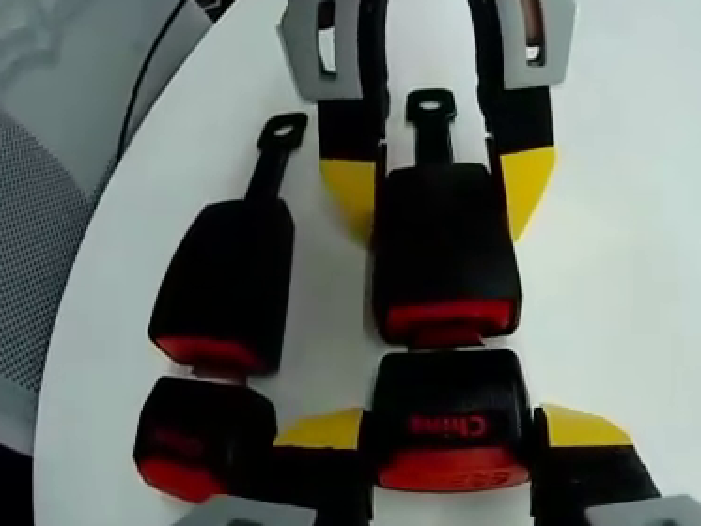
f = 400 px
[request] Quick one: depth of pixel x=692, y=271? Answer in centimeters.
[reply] 13.8 cm.
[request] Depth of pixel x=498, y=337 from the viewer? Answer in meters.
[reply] 0.145 m.
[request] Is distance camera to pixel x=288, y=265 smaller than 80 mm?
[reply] No.
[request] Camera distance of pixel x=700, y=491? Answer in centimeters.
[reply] 9.0 cm.
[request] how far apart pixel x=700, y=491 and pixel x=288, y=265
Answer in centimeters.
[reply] 19.5 cm.
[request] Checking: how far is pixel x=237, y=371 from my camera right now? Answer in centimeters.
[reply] 14.8 cm.
